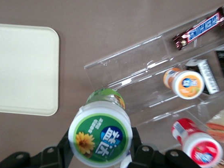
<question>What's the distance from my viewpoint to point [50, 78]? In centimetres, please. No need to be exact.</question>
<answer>47 centimetres.</answer>
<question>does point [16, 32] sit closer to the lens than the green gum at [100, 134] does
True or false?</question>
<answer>False.</answer>
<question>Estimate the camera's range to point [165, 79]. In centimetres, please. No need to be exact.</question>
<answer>36 centimetres.</answer>
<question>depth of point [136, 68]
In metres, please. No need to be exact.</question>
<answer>0.45 metres.</answer>
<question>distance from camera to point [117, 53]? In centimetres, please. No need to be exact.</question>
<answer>45 centimetres.</answer>
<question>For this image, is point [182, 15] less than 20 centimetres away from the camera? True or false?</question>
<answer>False.</answer>
